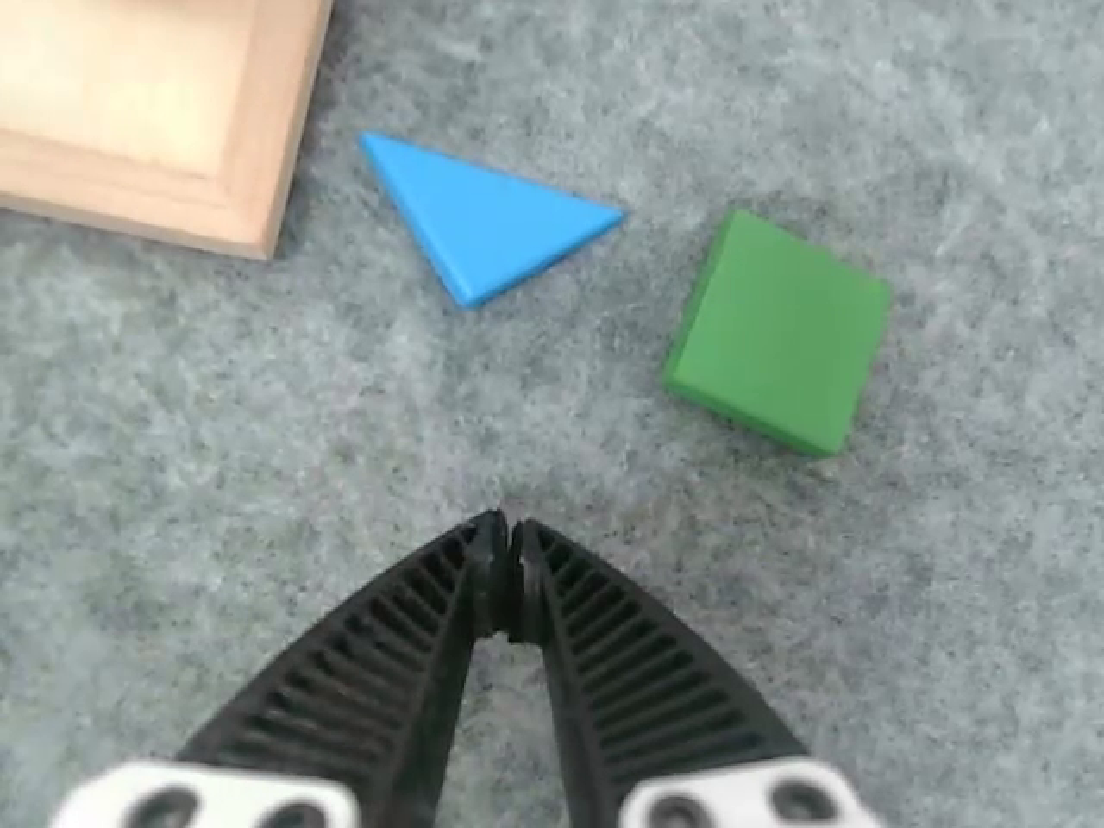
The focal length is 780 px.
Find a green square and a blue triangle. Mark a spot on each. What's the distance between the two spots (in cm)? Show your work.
Green square: pixel (780, 330), depth ≈ 14.3 cm
Blue triangle: pixel (483, 225), depth ≈ 13.5 cm
Offset across the image ≈ 5.6 cm
Depth offset = 14.3 - 13.5 = 0.8 cm
Total distance = √(offset across the image² + depth offset²) = √(5.6² + 0.8²) = 5.7 cm
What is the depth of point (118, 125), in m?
0.13
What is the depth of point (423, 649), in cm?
9.8
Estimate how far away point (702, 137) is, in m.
0.15
